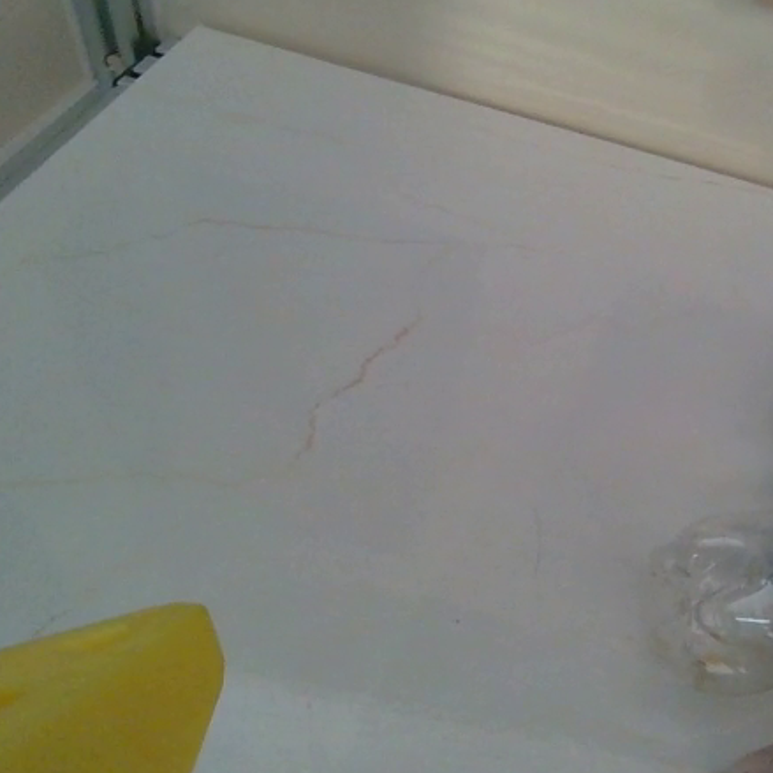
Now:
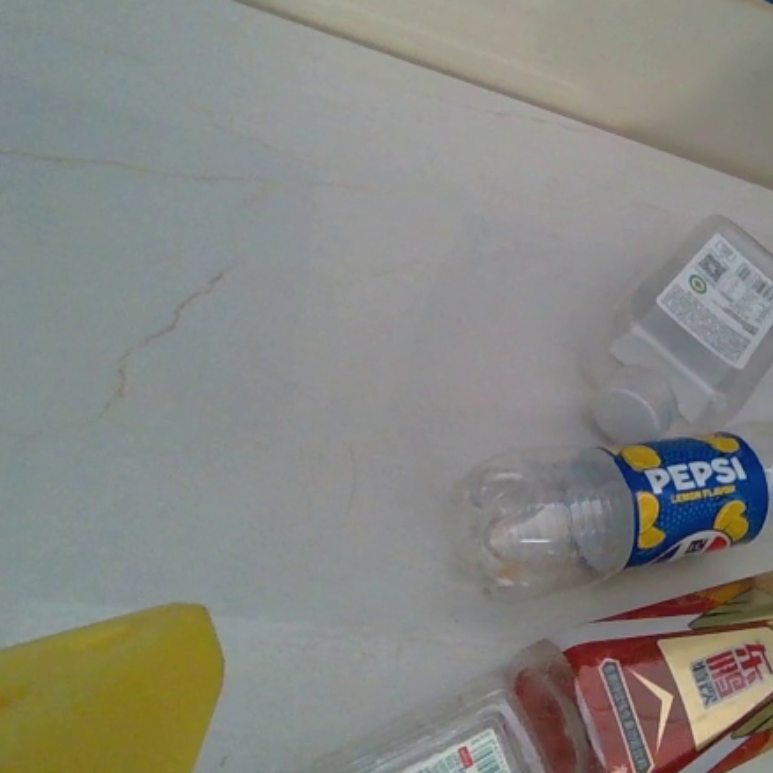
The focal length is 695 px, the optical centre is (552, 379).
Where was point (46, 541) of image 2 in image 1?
[235, 592]
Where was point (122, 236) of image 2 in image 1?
[316, 295]
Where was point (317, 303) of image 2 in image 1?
[498, 360]
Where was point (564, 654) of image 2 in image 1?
out of view
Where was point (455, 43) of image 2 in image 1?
[625, 112]
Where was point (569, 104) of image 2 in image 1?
[741, 167]
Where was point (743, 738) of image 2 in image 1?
out of view
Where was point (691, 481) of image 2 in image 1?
out of view
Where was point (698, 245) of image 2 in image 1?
out of view
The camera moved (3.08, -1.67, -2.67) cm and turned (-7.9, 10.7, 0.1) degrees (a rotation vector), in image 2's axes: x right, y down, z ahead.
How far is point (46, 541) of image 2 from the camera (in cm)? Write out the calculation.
In image 1: (235, 592)
Lens distortion: small
Without the rotation = (235, 592) rotated by (7.9, -10.7, -0.1) degrees = (76, 509)
Shift in y = 509 - 541 = -32 px
Pixels from centre = 509 - 379 = 130 px
Depth = (focal length · move down - pixels from centre · move ahead) / shift = (695 · (-1.67) - 130 · (-2.67)) / (-32) = (-1160.65 - (-347.1)) / (-32) = -813.55 / (-32) = 25.4 cm
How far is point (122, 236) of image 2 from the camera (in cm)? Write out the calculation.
In image 1: (316, 295)
Lens distortion: small
Without the rotation = (316, 295) rotated by (7.9, -10.7, -0.1) degrees = (150, 184)
Shift in y = 184 - 236 = -52 px
Pixels from centre = 184 - 379 = -195 px
Depth = (focal length · move down - pixels from centre · move ahead) / shift = (695 · (-1.67) - (-195) · (-2.67)) / (-52) = (-1160.65 - 520.65) / (-52) = -1681.3 / (-52) = 32.3 cm
